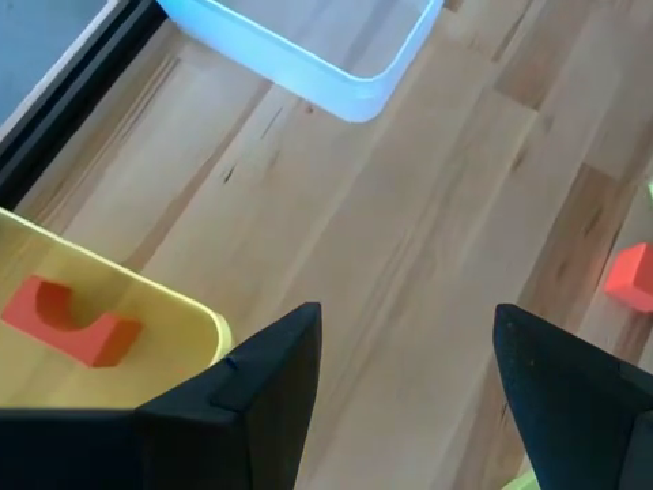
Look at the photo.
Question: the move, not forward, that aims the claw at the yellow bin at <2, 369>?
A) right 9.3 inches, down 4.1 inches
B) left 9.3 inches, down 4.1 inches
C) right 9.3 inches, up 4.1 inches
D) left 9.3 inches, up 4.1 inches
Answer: B

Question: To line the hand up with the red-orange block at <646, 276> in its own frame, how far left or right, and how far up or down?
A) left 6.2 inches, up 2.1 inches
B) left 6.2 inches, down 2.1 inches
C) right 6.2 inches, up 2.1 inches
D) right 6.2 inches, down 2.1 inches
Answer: D

